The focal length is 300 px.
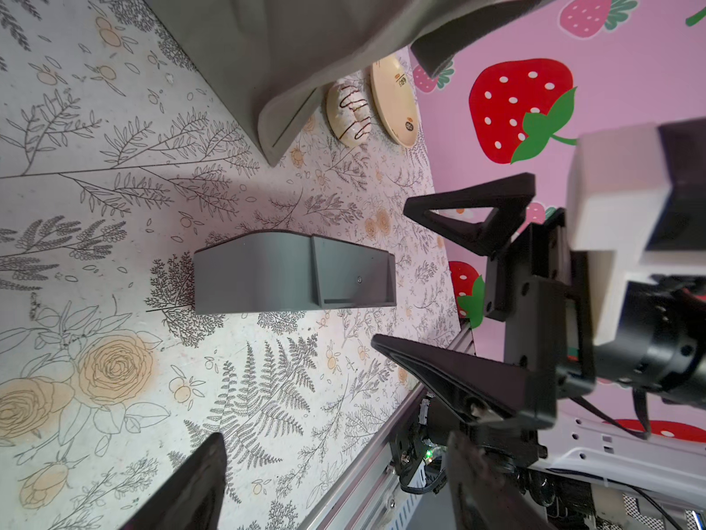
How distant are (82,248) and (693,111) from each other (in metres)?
0.75

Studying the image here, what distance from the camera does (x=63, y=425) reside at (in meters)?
0.15

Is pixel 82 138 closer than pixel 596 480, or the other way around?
pixel 82 138

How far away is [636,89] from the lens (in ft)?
1.61

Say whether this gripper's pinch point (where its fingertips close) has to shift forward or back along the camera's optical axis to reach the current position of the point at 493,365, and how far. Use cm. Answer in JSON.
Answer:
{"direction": "forward", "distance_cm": 5.2}

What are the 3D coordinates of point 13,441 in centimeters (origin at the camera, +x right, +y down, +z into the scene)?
(-16.5, 8.0, 13.3)

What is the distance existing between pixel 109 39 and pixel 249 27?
0.09 meters

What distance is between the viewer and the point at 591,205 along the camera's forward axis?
0.305 ft

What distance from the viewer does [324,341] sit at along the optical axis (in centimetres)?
31.3

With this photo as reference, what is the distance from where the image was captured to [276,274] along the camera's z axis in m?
0.16

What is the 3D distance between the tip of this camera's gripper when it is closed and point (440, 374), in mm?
76

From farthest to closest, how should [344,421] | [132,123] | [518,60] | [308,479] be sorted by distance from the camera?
[518,60]
[344,421]
[308,479]
[132,123]

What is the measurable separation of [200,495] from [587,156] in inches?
5.60

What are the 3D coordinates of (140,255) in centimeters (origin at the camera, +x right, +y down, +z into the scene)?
(-14.0, -0.6, 18.9)

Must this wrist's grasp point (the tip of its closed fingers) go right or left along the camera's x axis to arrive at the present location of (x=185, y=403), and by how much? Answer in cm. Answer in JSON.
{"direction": "left", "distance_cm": 11.1}

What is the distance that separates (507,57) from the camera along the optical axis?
1.875 ft

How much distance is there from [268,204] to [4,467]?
0.734ft

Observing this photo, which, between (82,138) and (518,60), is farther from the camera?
(518,60)

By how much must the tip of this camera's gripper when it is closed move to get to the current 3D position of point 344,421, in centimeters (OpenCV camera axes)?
(-0.5, 10.8, 22.8)

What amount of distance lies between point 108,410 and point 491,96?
27.84 inches

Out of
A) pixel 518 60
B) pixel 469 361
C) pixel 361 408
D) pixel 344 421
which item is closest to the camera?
pixel 469 361

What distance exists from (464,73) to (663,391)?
623 millimetres

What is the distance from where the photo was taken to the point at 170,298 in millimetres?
199

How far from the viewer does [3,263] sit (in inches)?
5.53

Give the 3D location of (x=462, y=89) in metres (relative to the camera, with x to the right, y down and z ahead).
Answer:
(0.219, -0.330, 0.622)

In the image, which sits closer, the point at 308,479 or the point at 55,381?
the point at 55,381

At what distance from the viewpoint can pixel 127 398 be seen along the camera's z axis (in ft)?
0.56
